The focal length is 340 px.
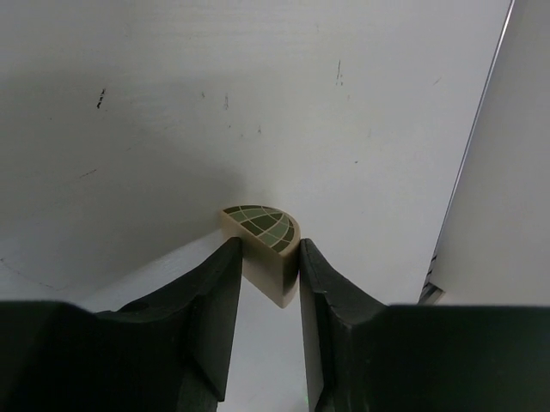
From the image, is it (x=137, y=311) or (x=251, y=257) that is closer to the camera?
(x=137, y=311)

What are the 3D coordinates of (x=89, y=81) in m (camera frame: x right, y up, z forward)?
(-0.057, 0.036, 0.099)

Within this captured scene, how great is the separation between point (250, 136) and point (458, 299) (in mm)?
533

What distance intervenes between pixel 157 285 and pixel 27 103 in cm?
8.5

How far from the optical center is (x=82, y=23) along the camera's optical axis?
0.304ft

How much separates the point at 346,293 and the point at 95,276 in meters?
0.09

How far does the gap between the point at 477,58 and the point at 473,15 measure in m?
0.05

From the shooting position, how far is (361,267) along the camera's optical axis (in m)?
0.29

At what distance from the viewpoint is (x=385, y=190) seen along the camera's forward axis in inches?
10.56

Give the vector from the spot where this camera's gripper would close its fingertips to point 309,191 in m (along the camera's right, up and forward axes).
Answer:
(0.022, 0.026, 0.049)

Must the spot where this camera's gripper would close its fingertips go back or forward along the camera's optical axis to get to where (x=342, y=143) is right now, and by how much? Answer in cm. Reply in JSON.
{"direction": "forward", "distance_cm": 5.4}

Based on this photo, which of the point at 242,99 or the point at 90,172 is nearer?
the point at 90,172

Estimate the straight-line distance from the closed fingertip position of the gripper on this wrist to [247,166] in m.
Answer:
0.04

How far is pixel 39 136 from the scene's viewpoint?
3.78 inches

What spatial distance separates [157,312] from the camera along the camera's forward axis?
70 millimetres

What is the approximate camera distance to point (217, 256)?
0.390 feet

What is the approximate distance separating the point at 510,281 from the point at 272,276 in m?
0.48

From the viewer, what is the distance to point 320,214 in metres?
0.22

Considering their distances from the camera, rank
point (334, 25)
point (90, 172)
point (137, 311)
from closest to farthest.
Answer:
point (137, 311)
point (90, 172)
point (334, 25)

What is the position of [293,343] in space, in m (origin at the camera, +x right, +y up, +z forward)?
(0.008, -0.109, 0.260)

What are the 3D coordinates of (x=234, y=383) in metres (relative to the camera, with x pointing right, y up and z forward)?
(-0.032, -0.119, 0.222)

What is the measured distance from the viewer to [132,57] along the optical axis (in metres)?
0.10

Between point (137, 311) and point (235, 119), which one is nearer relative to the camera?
point (137, 311)

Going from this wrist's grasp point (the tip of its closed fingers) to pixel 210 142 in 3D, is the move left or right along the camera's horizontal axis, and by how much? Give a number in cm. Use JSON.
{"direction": "left", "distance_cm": 2.3}

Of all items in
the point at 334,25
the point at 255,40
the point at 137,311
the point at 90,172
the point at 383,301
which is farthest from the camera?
the point at 383,301

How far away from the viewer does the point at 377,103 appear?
0.697 feet

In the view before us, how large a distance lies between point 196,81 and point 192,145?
0.02 metres
